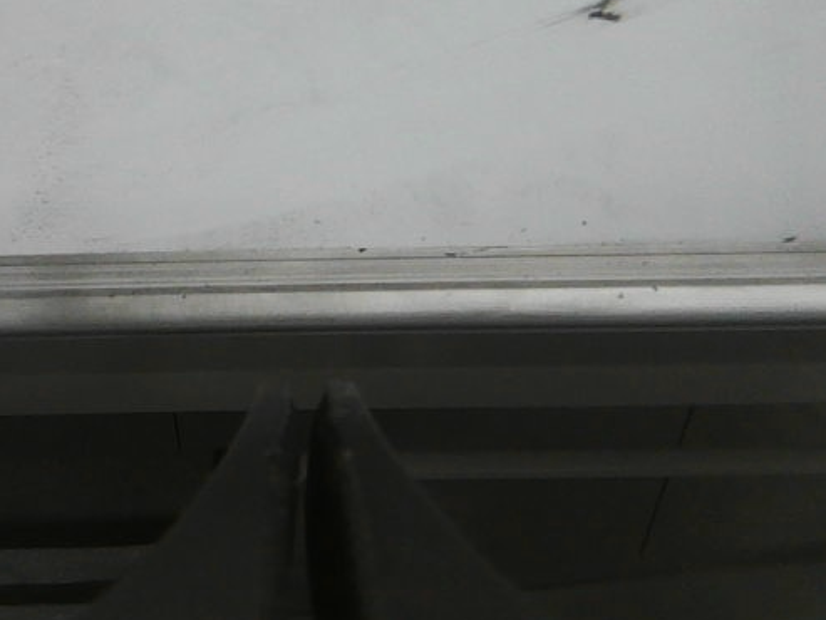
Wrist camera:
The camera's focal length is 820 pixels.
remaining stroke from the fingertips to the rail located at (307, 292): 87 mm
